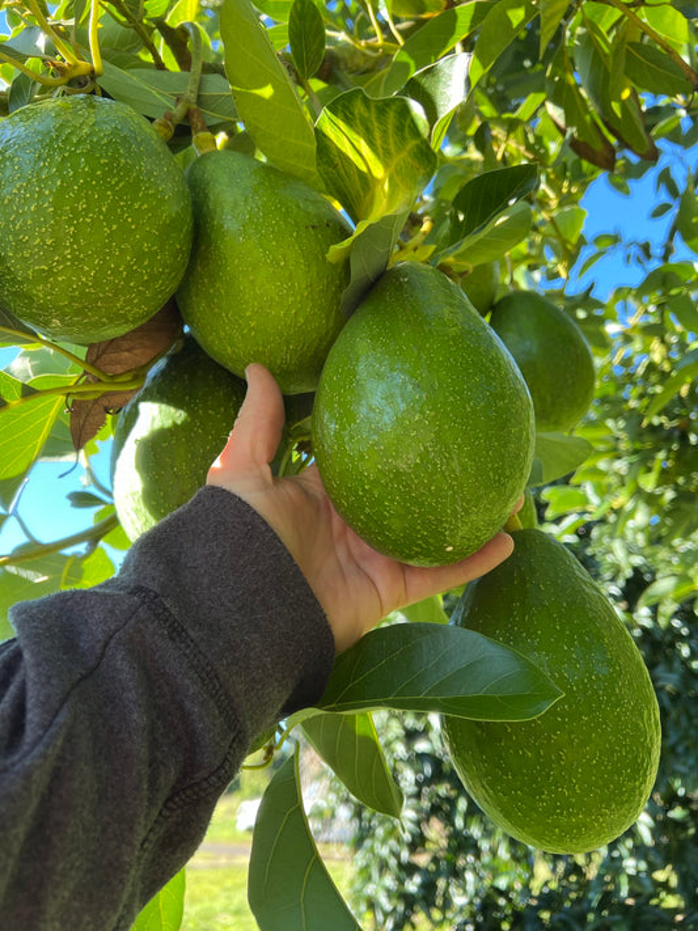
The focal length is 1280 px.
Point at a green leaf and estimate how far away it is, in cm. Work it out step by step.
Pixel: (436, 676)
Edges: (334, 668), (557, 689)
Size in pixels = sqrt((557 - 334)^2 + (689 - 668)^2) = 224 px
True size ≈ 9.7 cm
Depth = focal length * true size / size in pixels = 1280 * 9.7 / 224 = 55.4 cm
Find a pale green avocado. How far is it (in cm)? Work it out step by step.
Pixel: (582, 730)
Edges: (540, 530), (576, 853)
Size in pixels = sqrt((576 - 540)^2 + (853 - 530)^2) = 325 px
True size ≈ 15.6 cm
Depth = focal length * true size / size in pixels = 1280 * 15.6 / 325 = 61.4 cm
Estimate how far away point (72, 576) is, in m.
0.776
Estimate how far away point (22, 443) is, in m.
0.716
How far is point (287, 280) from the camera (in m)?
0.580
